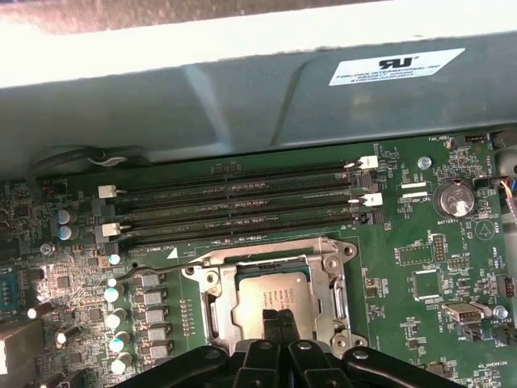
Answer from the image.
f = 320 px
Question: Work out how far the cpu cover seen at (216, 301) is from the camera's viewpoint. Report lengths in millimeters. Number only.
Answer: 180

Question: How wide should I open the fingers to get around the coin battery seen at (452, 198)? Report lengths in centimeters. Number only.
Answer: 2.3

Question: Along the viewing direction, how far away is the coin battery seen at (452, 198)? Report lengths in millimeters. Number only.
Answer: 185

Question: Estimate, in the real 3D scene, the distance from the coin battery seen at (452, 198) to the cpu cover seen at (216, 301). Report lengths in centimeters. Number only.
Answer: 14.9

